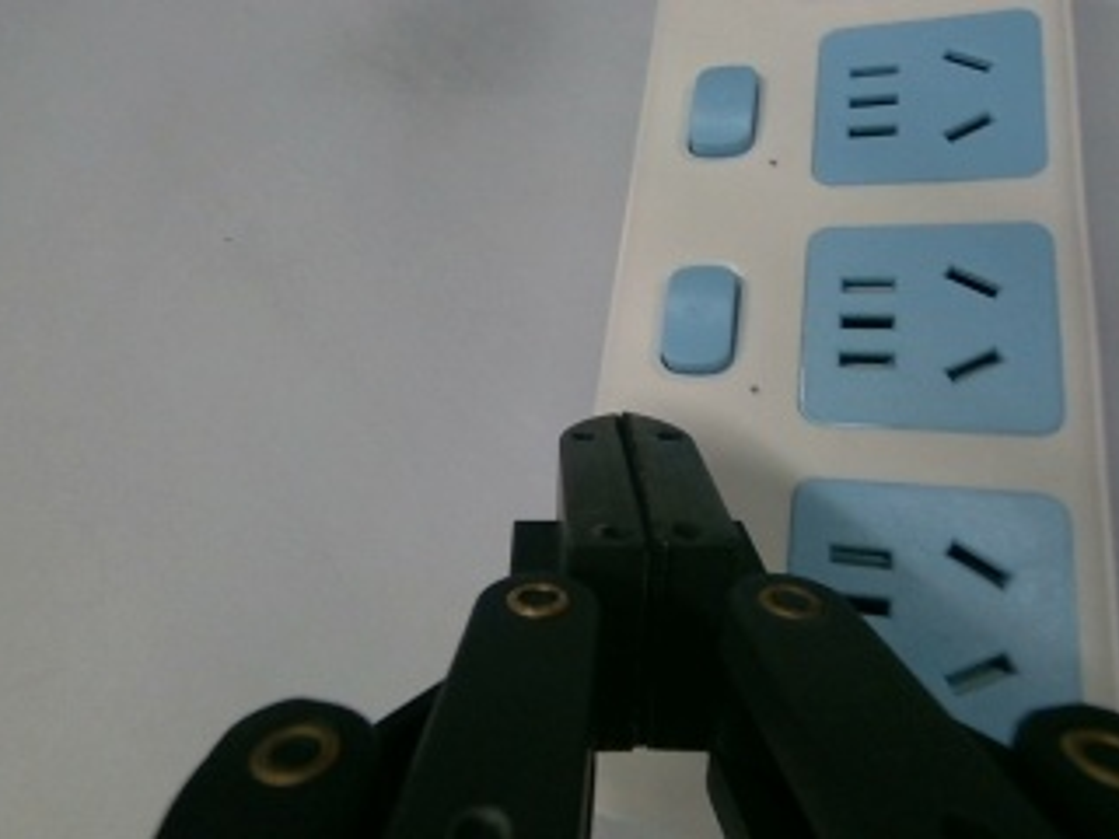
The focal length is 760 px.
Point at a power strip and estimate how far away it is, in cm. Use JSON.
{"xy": [854, 326], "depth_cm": 11.6}
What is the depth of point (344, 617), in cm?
15.3
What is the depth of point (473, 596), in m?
0.146
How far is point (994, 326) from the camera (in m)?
0.107
